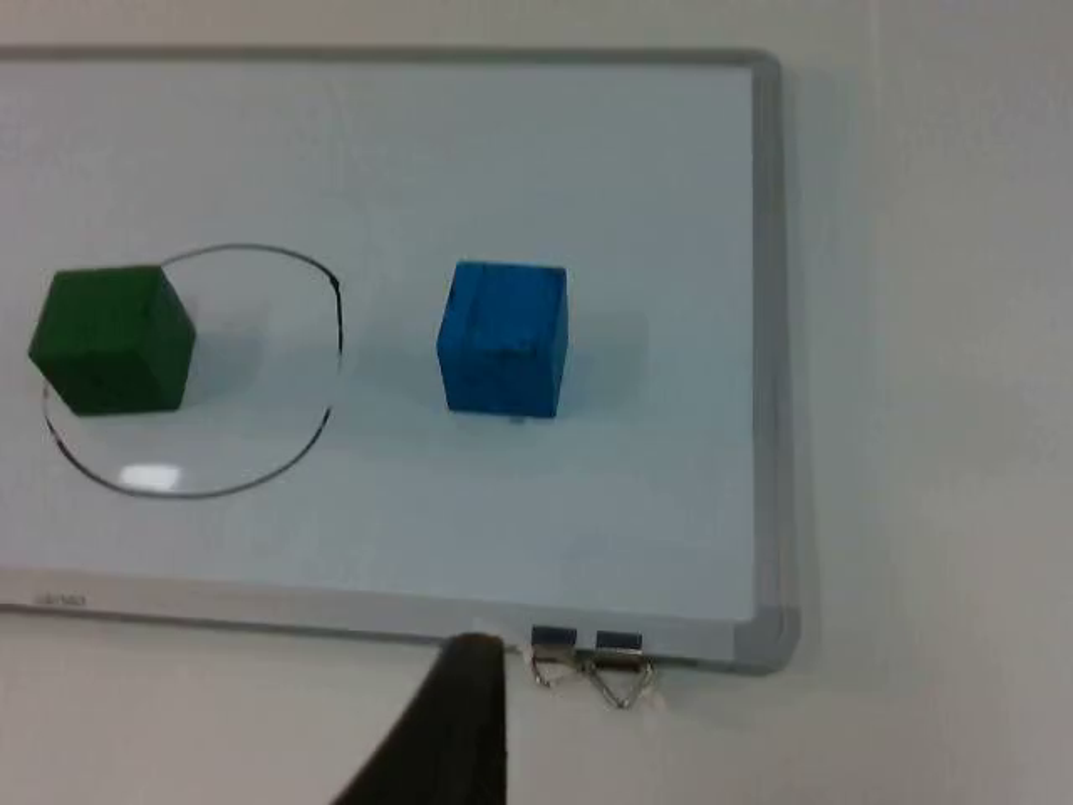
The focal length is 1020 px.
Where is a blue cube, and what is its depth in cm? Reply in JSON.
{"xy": [505, 331], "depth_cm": 41.7}
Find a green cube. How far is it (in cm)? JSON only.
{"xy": [113, 336], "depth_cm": 43.1}
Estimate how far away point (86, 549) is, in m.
0.431
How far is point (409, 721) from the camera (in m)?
0.096
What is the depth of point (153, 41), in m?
0.656
